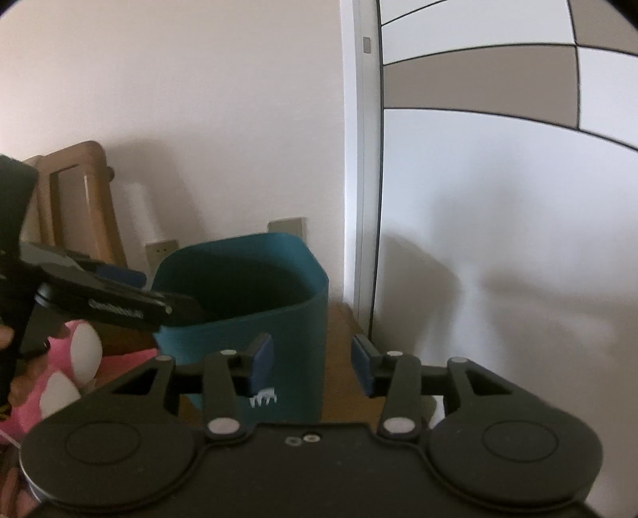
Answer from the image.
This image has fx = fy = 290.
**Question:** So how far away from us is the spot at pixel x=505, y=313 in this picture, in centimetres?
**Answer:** That's 34.8 centimetres.

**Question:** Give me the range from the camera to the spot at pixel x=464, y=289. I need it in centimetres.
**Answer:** About 42.6 centimetres.

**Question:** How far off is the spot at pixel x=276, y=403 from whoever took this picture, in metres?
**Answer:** Approximately 0.369 metres.

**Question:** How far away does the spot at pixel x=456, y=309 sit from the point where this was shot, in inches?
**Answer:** Approximately 17.6 inches.

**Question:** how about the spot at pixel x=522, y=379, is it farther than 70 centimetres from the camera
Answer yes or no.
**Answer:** no

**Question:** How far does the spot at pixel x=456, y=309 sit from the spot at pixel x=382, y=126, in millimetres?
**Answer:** My estimate is 383 millimetres.

